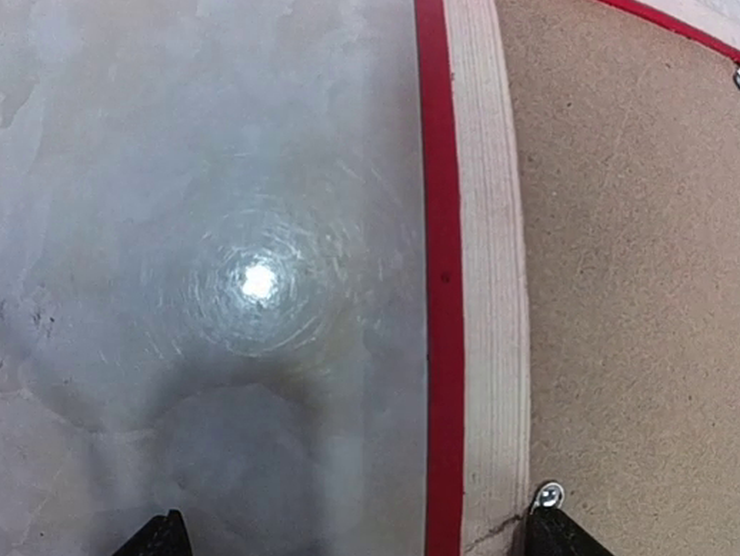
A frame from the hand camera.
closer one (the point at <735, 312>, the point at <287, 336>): The point at <287, 336>
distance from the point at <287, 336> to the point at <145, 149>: 5.5 centimetres
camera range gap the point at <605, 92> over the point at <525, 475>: 3.1 centimetres
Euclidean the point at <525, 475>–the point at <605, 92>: 10.3 centimetres
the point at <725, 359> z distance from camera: 12.5 centimetres
